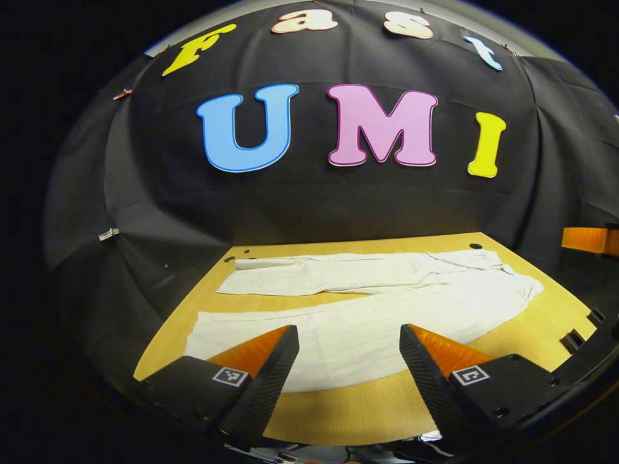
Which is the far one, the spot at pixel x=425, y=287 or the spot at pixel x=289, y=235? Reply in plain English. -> the spot at pixel x=289, y=235
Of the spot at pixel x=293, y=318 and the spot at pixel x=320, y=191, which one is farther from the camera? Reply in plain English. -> It's the spot at pixel x=320, y=191.
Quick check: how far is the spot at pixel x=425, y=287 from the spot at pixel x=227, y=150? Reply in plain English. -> I'd say 70.7 cm.
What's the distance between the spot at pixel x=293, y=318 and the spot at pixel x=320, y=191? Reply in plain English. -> Roughly 41.7 cm.
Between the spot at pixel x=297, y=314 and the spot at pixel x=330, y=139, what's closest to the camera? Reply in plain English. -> Pretty sure it's the spot at pixel x=297, y=314.
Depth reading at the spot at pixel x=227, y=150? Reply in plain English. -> It's 55.3 cm away.
